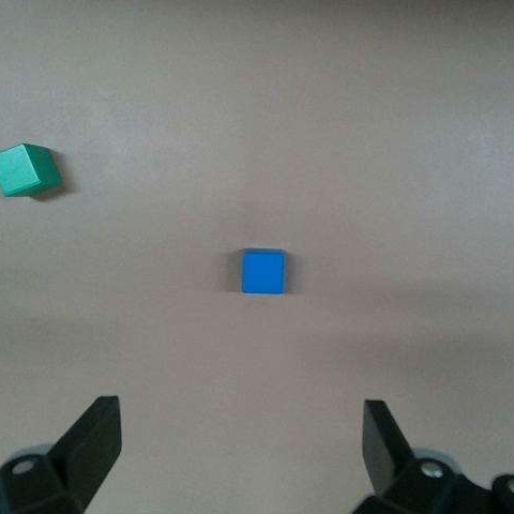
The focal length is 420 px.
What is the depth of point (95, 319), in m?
0.56
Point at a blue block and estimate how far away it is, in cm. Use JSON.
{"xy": [262, 262], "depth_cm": 49.6}
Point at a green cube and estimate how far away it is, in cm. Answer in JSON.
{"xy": [25, 168], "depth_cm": 47.8}
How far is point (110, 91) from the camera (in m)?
0.51
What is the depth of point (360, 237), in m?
0.54
